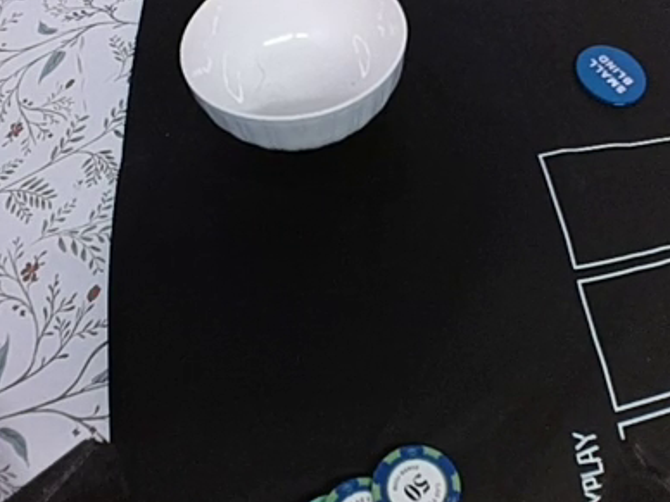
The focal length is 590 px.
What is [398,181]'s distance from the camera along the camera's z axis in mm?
317

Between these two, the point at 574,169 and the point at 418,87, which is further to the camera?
the point at 418,87

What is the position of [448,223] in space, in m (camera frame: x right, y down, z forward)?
(0.059, -0.014, 0.304)

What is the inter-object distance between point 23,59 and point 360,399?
0.35 m

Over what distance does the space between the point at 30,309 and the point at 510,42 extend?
33.8 cm

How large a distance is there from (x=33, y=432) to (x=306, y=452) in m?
0.15

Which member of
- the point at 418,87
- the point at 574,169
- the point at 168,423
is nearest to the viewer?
the point at 168,423

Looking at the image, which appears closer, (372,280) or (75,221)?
(372,280)

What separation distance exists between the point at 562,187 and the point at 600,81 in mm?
86

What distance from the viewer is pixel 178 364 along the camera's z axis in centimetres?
28.4

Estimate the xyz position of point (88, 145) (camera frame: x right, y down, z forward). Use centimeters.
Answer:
(-15.7, -6.4, 34.8)

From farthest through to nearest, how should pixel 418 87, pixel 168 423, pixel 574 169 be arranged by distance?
pixel 418 87 → pixel 574 169 → pixel 168 423

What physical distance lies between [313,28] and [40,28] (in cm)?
23.9

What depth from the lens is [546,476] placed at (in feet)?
0.81

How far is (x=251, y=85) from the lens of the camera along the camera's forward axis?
1.070 ft

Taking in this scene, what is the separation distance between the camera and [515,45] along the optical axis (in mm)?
352

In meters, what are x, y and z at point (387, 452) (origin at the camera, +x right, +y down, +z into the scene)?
(0.023, 0.093, 0.259)

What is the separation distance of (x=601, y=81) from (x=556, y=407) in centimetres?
20.6

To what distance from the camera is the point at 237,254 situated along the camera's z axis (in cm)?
30.6

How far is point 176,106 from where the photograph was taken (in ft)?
1.15

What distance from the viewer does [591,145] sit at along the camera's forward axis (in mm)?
316

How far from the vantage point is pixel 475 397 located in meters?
0.27

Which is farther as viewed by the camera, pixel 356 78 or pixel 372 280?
pixel 356 78
